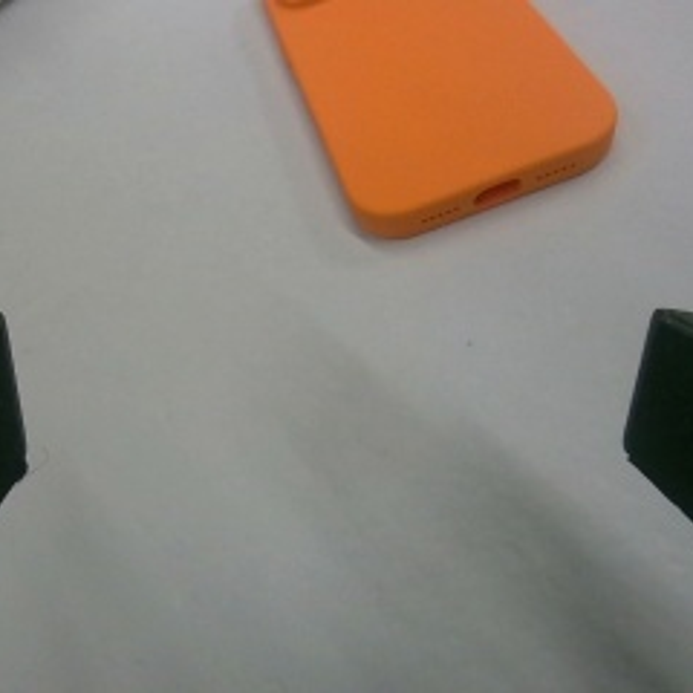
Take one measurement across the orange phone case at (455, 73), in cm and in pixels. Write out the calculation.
Actual span: about 7.4 cm
Edges: (317, 129), (556, 34)
Apparent span = sqrt((556 - 317)^2 + (129 - 34)^2) = 257 px
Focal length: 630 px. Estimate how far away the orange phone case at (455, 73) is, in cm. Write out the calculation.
Distance from the camera = focal length * actual span / apparent span = 630 * 7.4 / 257 = 18.1 cm
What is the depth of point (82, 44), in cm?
27.6
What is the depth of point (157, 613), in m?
0.139
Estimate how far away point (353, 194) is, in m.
0.173
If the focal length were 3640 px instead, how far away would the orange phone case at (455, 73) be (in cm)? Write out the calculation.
Distance from the camera = focal length * actual span / apparent span = 3640 * 7.4 / 257 = 104.8 cm
